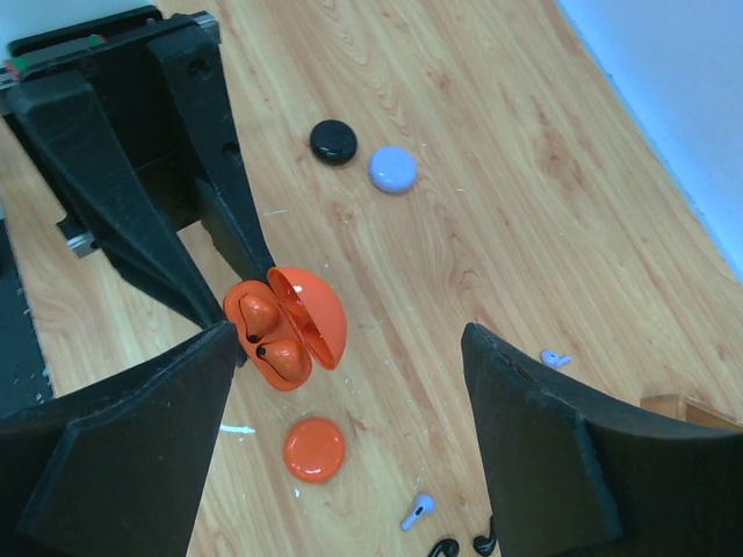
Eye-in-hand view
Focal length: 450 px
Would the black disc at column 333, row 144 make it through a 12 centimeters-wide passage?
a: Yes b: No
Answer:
a
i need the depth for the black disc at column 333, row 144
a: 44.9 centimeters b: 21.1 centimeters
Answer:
a
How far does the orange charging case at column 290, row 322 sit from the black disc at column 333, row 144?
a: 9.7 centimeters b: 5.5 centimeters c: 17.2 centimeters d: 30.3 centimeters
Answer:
d
